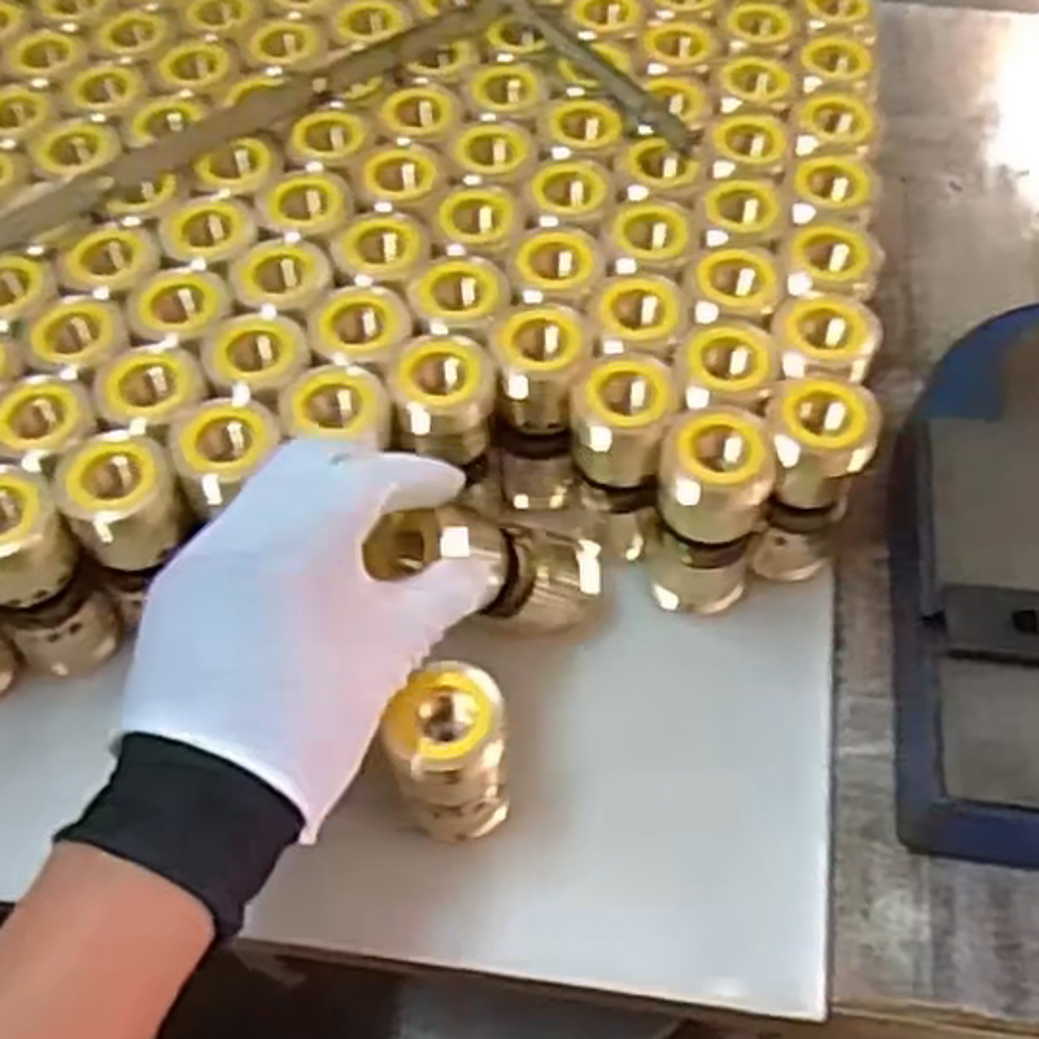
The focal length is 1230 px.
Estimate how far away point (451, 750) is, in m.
0.416
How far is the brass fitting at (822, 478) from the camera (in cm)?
49.0
